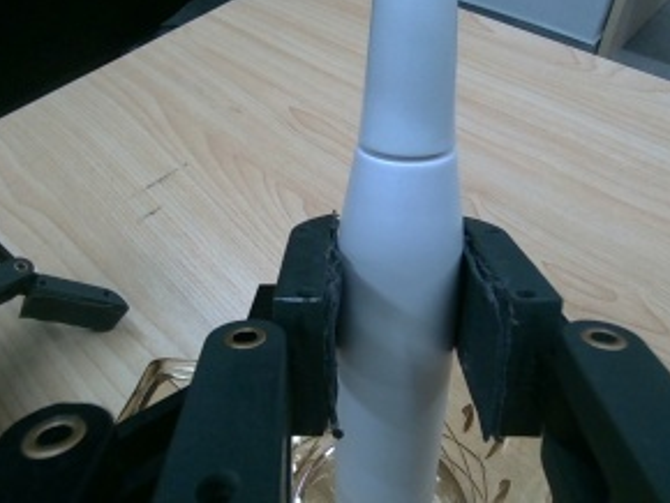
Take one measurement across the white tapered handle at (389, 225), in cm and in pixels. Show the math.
True size ≈ 2.1 cm
Edges: (340, 225), (463, 227)
Apparent size = √((463 - 340)² + (227 - 225)²) = 123 px
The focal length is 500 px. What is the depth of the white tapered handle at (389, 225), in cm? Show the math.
Depth = focal length · true size / apparent size = 500 · 2.1 / 123 = 8.5 cm
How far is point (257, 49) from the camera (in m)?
0.393
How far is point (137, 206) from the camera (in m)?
0.293
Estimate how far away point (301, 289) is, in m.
0.076
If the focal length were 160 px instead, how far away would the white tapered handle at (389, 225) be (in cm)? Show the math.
Depth = focal length · true size / apparent size = 160 · 2.1 / 123 = 2.7 cm
